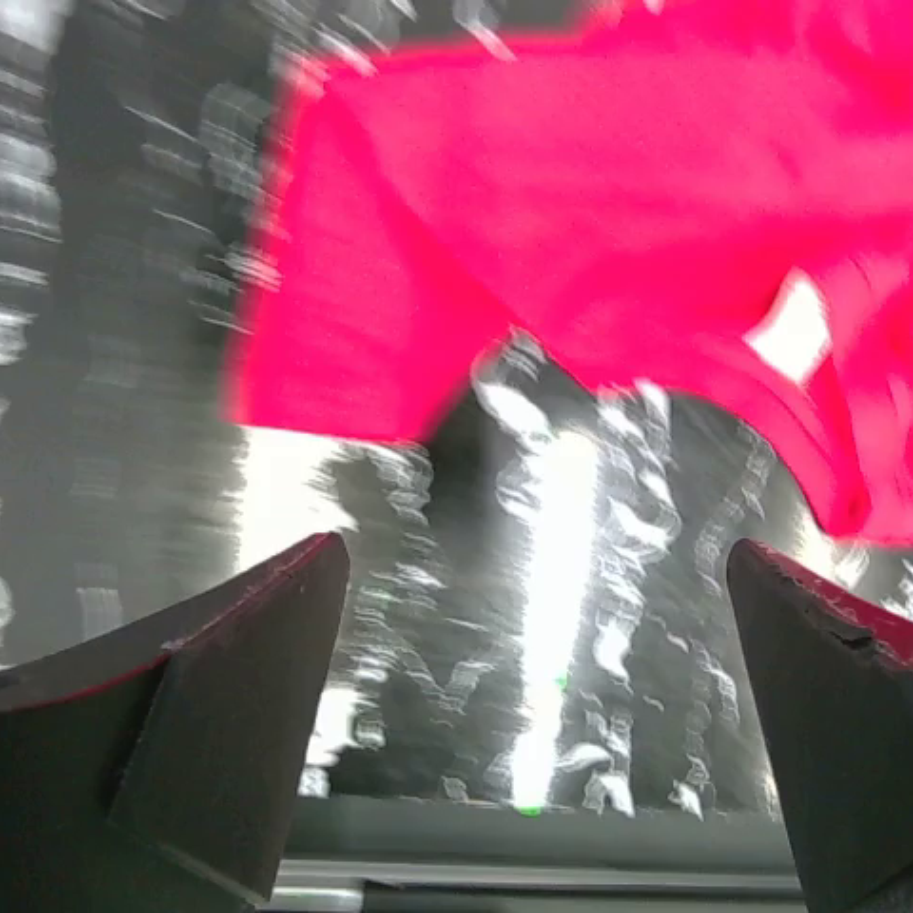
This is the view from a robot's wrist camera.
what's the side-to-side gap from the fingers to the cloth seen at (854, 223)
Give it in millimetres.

Right: 140 millimetres

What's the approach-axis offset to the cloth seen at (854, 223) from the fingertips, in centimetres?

Around 21.8 centimetres

